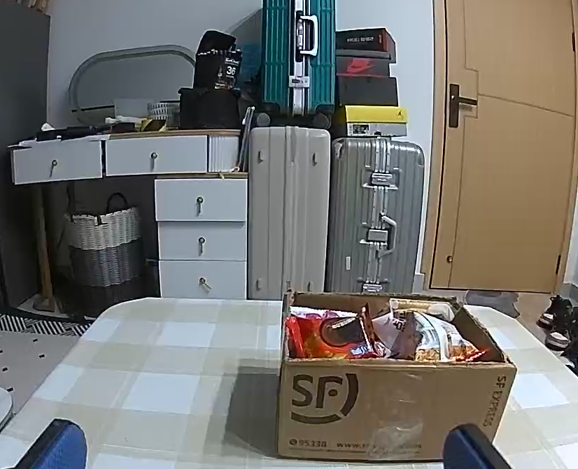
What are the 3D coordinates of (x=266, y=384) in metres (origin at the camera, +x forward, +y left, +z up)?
(0.479, 0.026, -0.174)

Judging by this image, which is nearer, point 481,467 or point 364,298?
point 481,467

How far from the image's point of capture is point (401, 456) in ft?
1.153

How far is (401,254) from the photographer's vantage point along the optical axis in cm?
162.2

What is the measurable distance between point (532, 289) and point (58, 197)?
2.603 m

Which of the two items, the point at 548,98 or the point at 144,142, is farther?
the point at 548,98

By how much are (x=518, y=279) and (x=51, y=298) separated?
245.1 cm

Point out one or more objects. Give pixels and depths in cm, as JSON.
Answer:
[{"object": "brown cardboard box", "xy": [392, 410], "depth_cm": 34.2}, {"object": "table stand suitcases", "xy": [339, 209], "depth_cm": 159.9}]

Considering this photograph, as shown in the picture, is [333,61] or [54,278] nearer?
[333,61]

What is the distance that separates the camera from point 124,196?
1967 millimetres

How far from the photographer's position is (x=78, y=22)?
1.854 m

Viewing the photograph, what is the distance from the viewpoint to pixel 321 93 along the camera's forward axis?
157.9 centimetres

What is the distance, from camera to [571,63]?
1964 mm

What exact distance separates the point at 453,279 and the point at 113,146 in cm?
178.1

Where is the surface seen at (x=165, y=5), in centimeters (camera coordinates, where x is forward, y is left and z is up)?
(187.1, 58.6, 116.5)

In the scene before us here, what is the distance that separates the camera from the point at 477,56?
1962 mm

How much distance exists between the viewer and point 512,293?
2171 millimetres

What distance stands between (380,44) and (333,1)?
0.900 feet
